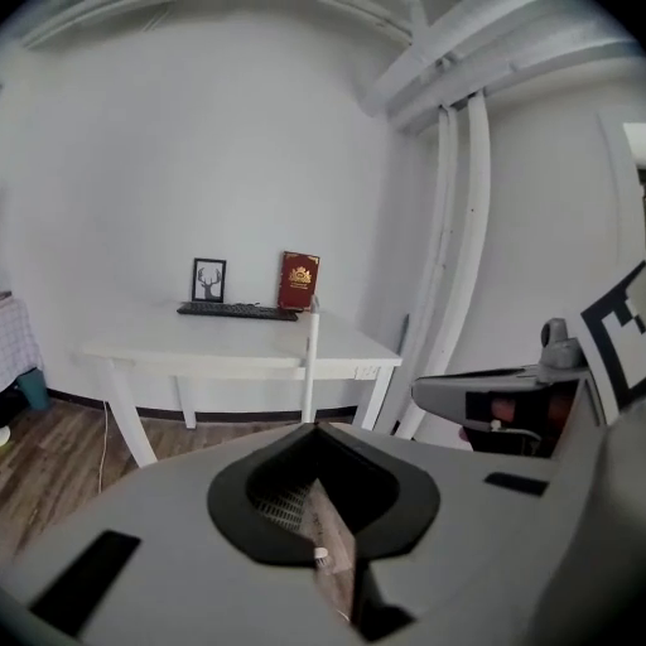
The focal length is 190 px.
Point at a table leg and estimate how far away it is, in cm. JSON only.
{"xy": [367, 411], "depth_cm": 55.5}
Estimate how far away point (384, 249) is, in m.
1.01
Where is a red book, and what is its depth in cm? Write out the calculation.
Pixel: (298, 270)
Endpoints: (280, 279), (315, 283)
Apparent size = sqrt((315 - 280)^2 + (283 - 279)^2) = 35 px
True size ≈ 17.2 cm
Depth = focal length * true size / apparent size = 190 * 17.2 / 35 = 93.4 cm
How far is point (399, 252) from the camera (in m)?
1.05
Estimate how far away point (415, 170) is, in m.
0.91
